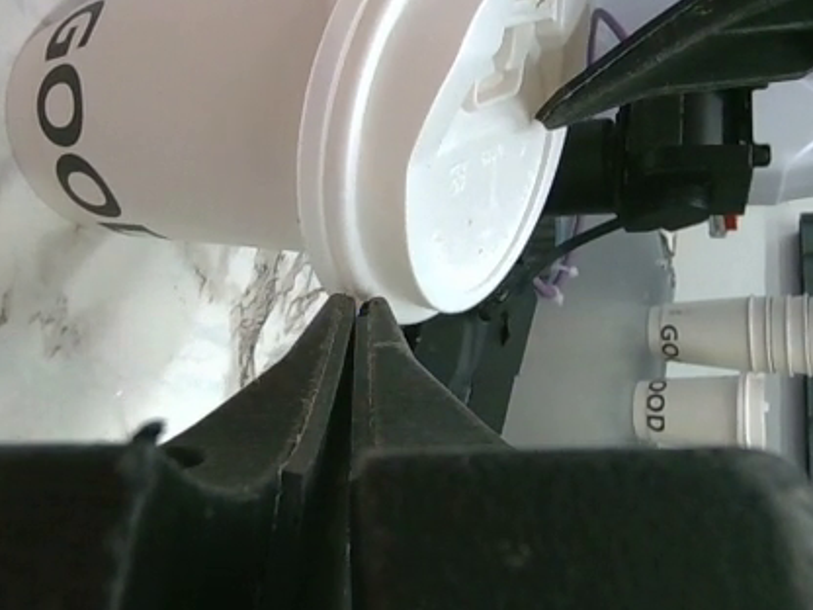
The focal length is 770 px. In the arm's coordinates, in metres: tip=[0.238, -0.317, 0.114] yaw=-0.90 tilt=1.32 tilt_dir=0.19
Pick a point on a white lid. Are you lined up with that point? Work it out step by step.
White lid: at (454, 32)
Where the gripper would land, going straight down: (30, 320)
Error right in the picture ≈ -0.012 m, ignoring height (the point only appears right of the landing spot because of the viewpoint)
Error up in the picture ≈ 0.048 m
Picture right, in the arm's axes = (cos(yaw), sin(yaw)) = (cos(-0.90), sin(-0.90)) = (0.622, -0.783)
Picture up, in the arm's axes = (-sin(yaw), cos(yaw)) = (0.783, 0.622)
Move = error right · picture right + error up · picture up = -0.012 · (0.622, -0.783) + 0.048 · (0.783, 0.622) = (0.030, 0.039) m
New position = tip + move = (0.238, -0.317) + (0.030, 0.039) = (0.268, -0.278) m
Distance to move = √(0.030² + 0.039²) = 0.049 m
Lined up (within 0.02 m)? 0.049 ≥ 0.02, so no
